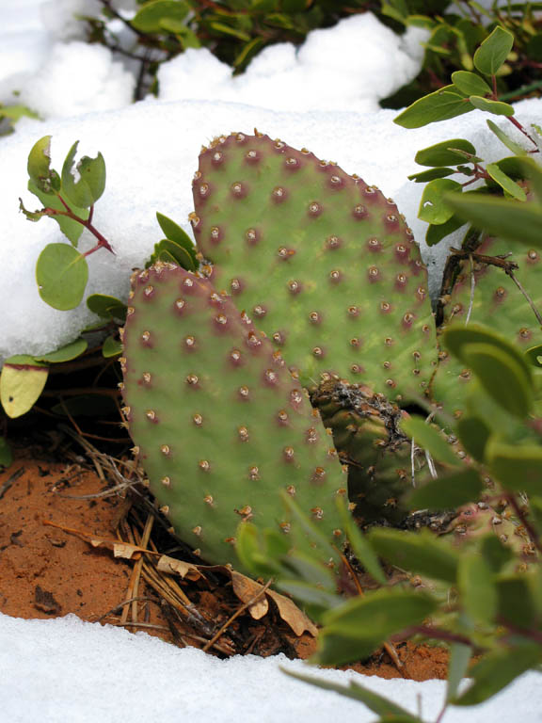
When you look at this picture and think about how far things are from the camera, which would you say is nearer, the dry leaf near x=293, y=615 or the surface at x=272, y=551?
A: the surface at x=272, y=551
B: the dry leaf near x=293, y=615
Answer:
A
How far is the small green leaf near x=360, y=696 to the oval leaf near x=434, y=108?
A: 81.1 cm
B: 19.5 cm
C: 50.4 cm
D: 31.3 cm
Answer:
D
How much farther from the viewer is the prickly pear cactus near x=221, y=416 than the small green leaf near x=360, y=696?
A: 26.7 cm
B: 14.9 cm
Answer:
B
